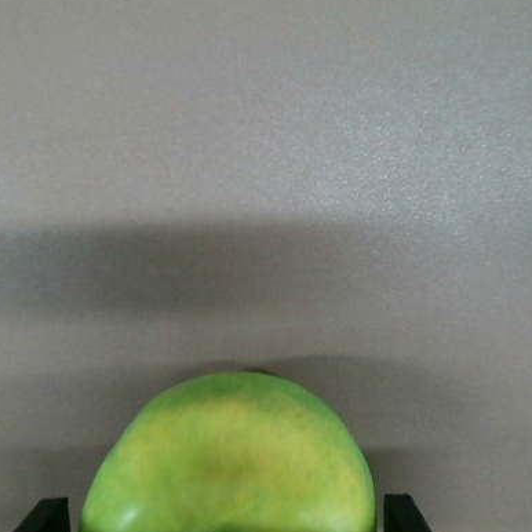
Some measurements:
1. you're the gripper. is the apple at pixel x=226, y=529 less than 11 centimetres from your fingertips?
Yes
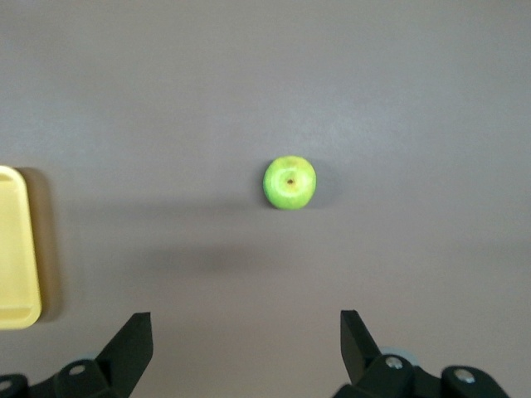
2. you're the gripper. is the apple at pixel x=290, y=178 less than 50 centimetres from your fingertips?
Yes
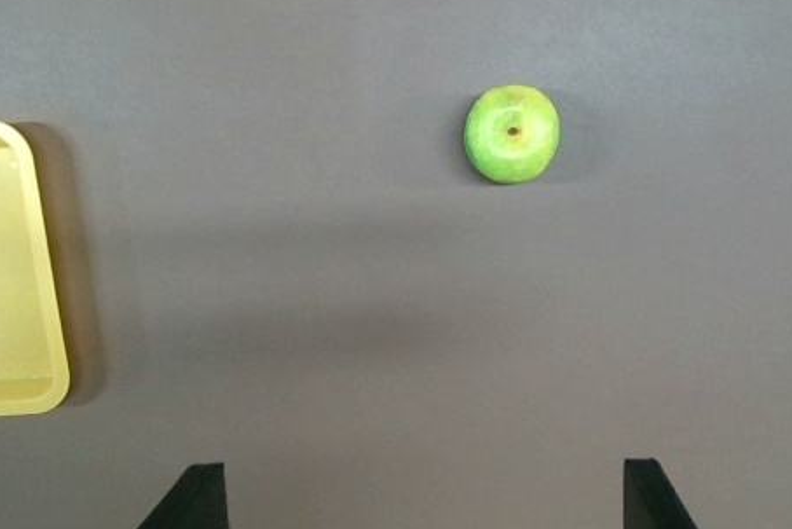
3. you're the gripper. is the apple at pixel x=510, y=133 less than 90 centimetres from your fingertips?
Yes
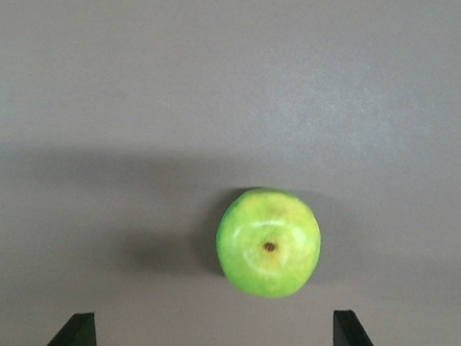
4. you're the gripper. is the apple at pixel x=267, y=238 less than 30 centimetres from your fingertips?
Yes
